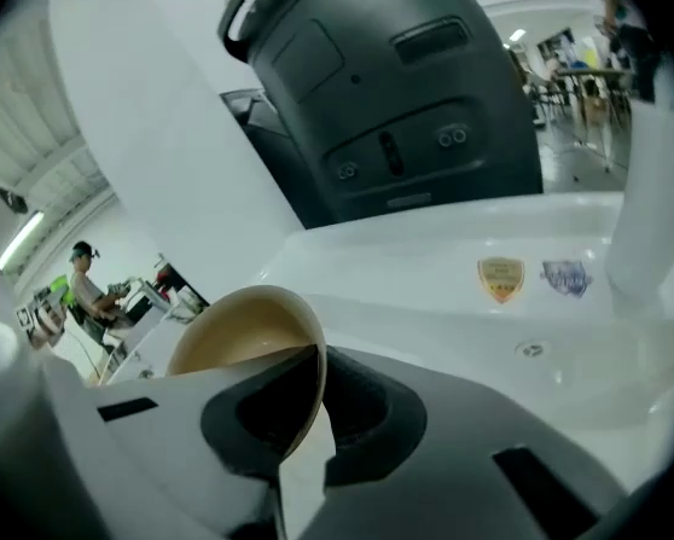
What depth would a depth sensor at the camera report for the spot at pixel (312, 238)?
11.9 inches
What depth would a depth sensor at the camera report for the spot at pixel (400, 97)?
9.0 inches
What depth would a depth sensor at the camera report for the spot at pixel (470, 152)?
9.6 inches
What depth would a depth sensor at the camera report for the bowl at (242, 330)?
5.5 inches
